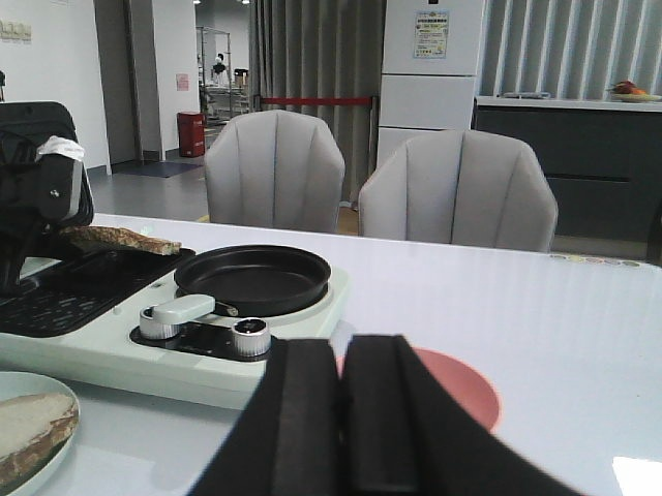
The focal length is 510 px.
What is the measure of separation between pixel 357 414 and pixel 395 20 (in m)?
3.286

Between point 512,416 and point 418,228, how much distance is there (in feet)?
3.047

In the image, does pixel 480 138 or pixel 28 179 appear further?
pixel 480 138

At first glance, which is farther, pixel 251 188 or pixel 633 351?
pixel 251 188

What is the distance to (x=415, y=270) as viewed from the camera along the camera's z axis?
778 millimetres

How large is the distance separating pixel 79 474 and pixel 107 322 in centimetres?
13.4

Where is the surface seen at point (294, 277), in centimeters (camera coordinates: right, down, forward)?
(-3.9, 4.8, 58.4)

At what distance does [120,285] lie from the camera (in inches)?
21.39

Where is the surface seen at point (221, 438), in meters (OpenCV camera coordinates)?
(-0.084, 0.161, 0.406)

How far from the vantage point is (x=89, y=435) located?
1.332 ft

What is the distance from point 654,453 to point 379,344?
0.410 meters

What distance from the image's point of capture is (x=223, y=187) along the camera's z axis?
1.763 meters

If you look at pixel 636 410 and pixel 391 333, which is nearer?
pixel 636 410

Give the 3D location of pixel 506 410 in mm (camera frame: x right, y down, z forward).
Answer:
(157, 155, 454)

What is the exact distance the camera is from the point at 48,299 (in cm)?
51.7

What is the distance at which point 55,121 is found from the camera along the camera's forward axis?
62.7 centimetres

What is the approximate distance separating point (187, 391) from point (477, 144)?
1113mm

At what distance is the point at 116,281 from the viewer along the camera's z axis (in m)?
0.553

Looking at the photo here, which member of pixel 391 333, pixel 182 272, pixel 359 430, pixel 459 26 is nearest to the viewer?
pixel 359 430

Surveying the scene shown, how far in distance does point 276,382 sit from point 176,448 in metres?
0.347

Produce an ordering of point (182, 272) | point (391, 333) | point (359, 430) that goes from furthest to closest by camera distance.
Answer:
point (391, 333) → point (182, 272) → point (359, 430)

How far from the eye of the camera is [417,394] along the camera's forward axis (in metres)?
0.087

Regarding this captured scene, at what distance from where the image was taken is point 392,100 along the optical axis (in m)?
3.219
